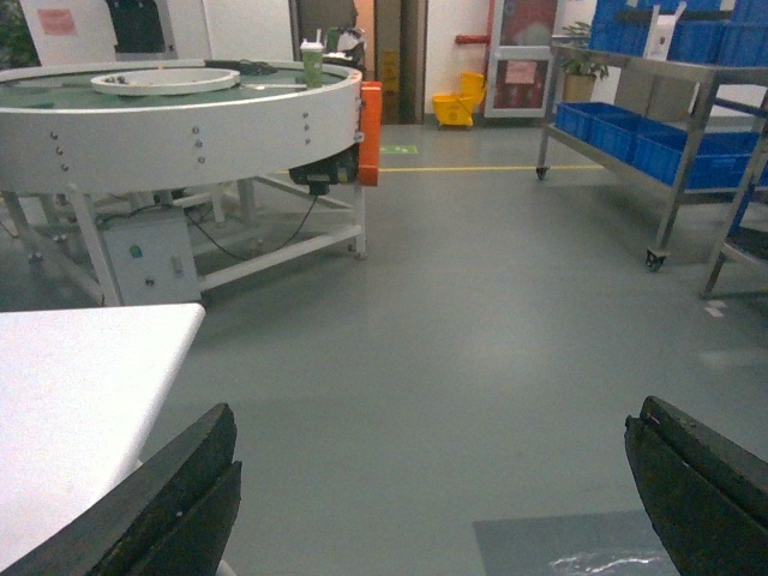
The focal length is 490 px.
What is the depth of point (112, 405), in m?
0.460
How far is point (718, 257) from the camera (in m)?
2.037
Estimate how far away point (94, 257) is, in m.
1.559
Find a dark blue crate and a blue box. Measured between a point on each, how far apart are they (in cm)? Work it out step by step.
Dark blue crate: pixel (697, 39), depth ≈ 233.1 cm
Blue box: pixel (745, 41), depth ≈ 210.7 cm
Difference in the image plane ≈ 15.0 cm
Depth difference = 233.1 - 210.7 = 22.4 cm
Distance = sqrt(difference in the image plane^2 + depth difference^2) = sqrt(15.0^2 + 22.4^2) = 27.0 cm
